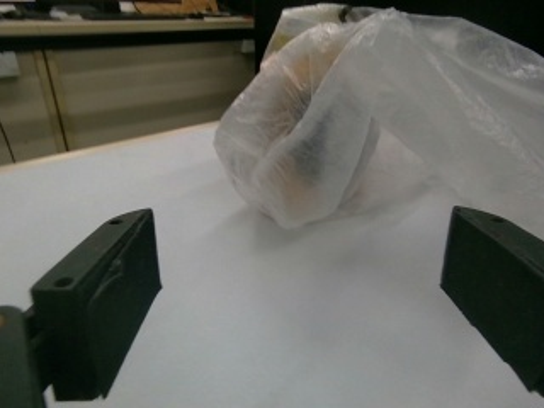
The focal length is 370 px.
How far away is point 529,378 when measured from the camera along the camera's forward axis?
71 mm

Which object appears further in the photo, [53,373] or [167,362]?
[167,362]

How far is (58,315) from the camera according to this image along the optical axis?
62mm

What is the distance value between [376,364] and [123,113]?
1637 mm

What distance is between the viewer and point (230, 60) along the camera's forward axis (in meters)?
1.950

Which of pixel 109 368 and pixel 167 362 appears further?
pixel 167 362

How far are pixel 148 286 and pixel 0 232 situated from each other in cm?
28.3

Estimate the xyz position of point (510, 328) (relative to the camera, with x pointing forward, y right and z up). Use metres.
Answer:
(0.076, 0.049, -0.026)

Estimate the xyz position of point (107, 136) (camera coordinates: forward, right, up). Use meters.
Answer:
(1.579, -0.710, 0.290)

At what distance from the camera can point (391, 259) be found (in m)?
0.286

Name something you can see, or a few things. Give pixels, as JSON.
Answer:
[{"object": "bag", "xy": [379, 119]}]

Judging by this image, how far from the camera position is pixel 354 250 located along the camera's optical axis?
0.294m

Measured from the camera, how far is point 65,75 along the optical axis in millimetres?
1372

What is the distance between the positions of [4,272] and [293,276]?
0.671ft

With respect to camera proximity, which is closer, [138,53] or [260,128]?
[260,128]

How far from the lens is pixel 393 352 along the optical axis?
0.211 meters

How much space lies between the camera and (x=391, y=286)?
25.9 cm

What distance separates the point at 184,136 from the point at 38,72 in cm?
112.7
